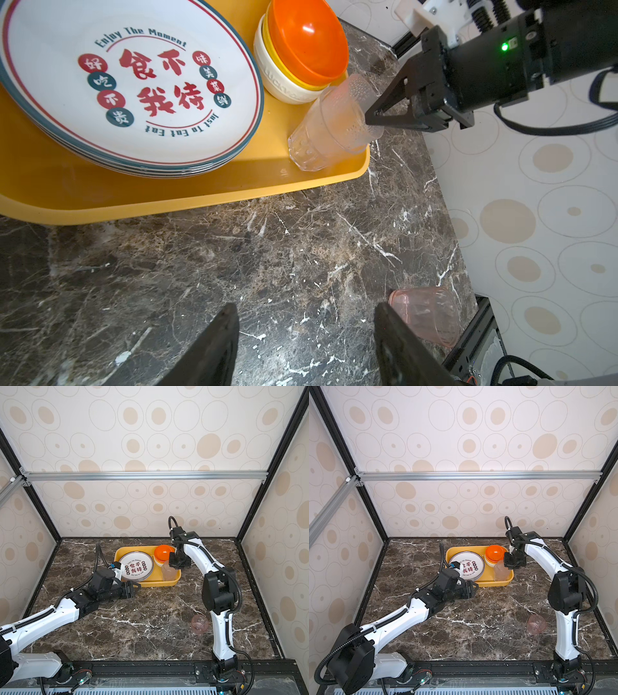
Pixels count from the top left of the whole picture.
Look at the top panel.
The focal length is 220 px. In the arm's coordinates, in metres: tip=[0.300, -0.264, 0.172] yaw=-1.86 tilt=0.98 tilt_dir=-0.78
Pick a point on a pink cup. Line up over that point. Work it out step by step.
Pink cup: pixel (428, 314)
Going straight down, the gripper lands at: (212, 297)
Error right in the image ≈ 0.272 m
Error up in the image ≈ -0.030 m
Image right, in the arm's axes = (cos(yaw), sin(yaw)) = (cos(-1.86), sin(-1.86)) = (-0.285, -0.958)
Image up, in the arm's axes = (-sin(yaw), cos(yaw)) = (0.958, -0.285)
Move = error right * image right + error up * image up = 0.272 * (-0.285, -0.958) + (-0.030) * (0.958, -0.285) = (-0.106, -0.252) m
Target = tip + move = (0.300, -0.264) + (-0.106, -0.252) = (0.194, -0.516) m
Distance to move = sqrt((-0.106)^2 + (-0.252)^2) = 0.273 m
Lined up before moving (within 0.02 m)? 0.273 >= 0.02, so no
